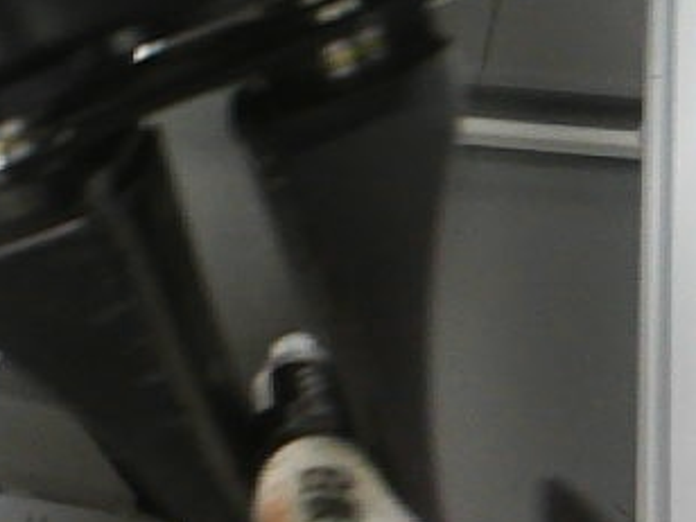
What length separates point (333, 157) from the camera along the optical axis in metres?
0.122

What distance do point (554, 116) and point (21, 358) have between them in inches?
45.68

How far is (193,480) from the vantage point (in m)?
0.144

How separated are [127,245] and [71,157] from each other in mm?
11

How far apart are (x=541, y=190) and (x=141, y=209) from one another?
119.3cm

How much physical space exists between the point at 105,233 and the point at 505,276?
1152mm

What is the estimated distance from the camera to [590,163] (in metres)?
1.301

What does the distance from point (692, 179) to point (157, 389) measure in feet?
1.388

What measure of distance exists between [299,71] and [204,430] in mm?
47

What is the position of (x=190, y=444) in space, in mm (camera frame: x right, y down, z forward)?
(-20, 23, 140)

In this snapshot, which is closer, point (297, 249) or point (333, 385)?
point (297, 249)

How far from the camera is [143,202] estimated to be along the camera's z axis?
0.424 ft

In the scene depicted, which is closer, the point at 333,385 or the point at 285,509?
the point at 285,509

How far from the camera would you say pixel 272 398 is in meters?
0.160

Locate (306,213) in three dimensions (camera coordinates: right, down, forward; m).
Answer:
(-0.005, -0.005, 0.126)

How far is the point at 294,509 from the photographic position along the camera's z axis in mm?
129

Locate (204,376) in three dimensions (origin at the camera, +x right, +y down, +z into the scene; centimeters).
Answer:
(-1.8, 1.4, 13.9)

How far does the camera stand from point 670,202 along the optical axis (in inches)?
20.52

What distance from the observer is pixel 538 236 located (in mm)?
1270

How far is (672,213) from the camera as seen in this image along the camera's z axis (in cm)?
51.8
